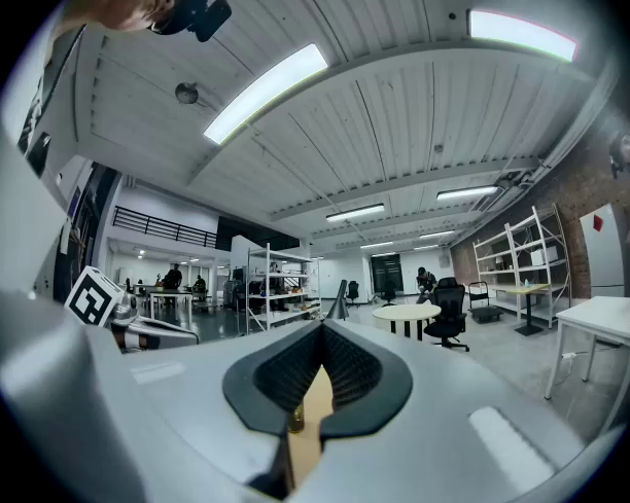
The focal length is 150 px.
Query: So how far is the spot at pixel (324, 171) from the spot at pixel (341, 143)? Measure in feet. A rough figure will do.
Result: approximately 2 ft
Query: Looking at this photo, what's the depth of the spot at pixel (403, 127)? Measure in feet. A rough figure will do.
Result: approximately 4 ft
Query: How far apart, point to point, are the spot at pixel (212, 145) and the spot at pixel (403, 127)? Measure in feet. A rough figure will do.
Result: approximately 7 ft
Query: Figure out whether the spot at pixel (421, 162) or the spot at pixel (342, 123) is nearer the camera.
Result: the spot at pixel (342, 123)
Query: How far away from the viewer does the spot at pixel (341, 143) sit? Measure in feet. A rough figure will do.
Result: approximately 5 ft
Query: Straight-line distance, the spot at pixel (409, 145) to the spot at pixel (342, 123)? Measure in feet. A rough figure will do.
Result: approximately 3 ft
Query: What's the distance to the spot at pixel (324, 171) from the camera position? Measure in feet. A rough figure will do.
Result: approximately 7 ft
